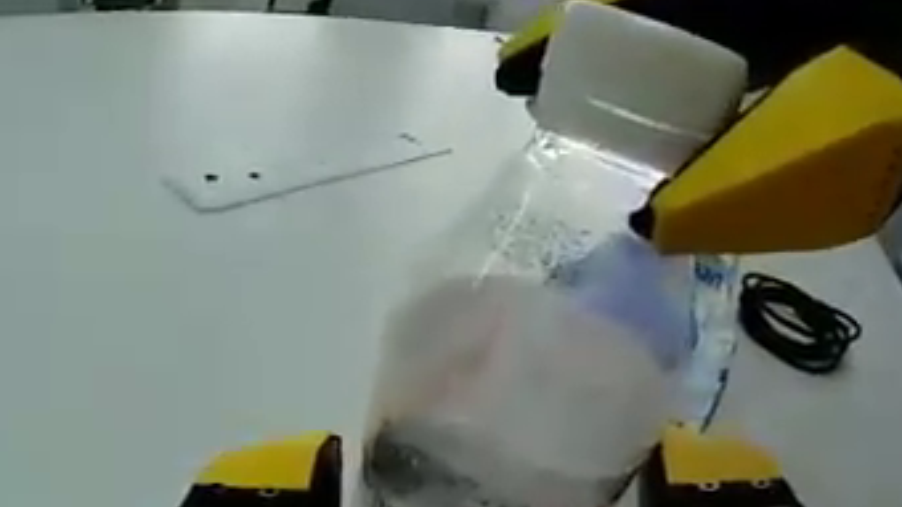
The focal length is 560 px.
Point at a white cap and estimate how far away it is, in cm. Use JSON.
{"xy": [638, 88], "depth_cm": 7.8}
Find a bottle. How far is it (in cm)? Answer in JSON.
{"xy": [537, 349], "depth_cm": 7.8}
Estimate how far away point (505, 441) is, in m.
0.080
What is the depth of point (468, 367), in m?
0.081
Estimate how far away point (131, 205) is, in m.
0.288
